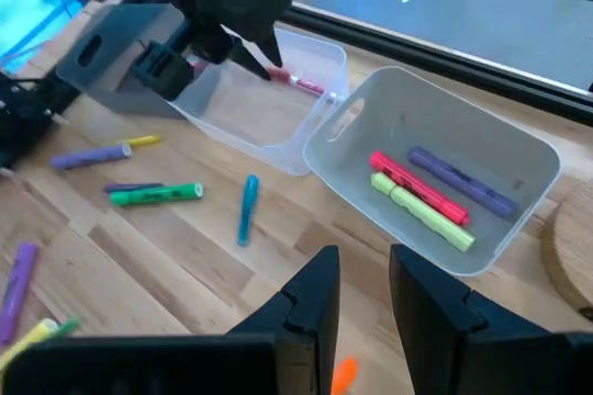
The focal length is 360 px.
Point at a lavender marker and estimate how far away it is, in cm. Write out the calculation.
Position in the image: (501, 206)
Endpoints: (408, 151), (514, 213)
Size in the image = sqrt((514 - 408)**2 + (213 - 151)**2) = 123 px
Real size ~ 12.1 cm
Distance = focal length * real size / size in the image = 360 * 12.1 / 123 = 35.4 cm
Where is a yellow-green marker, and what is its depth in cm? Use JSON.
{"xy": [189, 191], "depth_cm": 43.1}
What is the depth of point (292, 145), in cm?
36.9
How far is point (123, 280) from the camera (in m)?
0.42
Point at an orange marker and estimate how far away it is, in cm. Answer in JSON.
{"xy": [347, 368], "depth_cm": 32.3}
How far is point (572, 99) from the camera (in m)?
0.37
